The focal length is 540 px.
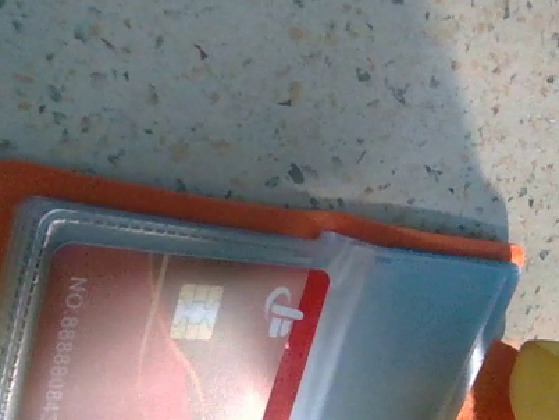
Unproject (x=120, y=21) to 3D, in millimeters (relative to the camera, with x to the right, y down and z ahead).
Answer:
(-28, -33, 90)

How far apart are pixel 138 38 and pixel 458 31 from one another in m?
0.08

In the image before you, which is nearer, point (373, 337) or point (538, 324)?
point (373, 337)

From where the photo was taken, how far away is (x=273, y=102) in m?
0.11

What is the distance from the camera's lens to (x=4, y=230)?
0.295ft

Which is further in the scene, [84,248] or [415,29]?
[415,29]

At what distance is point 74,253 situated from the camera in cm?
8.9

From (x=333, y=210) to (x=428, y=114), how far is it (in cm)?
3.4

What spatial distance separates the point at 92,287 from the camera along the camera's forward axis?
0.09 m

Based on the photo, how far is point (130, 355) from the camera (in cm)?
10.0

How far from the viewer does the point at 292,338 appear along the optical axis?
12.1cm

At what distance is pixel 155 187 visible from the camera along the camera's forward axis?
103 millimetres

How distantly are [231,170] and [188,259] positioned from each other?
2.1cm

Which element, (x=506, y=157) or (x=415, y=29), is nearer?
(x=415, y=29)

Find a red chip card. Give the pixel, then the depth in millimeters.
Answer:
(180, 378), 107 millimeters

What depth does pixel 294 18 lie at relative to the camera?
0.11m

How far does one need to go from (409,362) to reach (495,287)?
0.110 ft

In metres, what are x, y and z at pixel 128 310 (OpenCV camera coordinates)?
(-0.027, 0.018, 0.097)
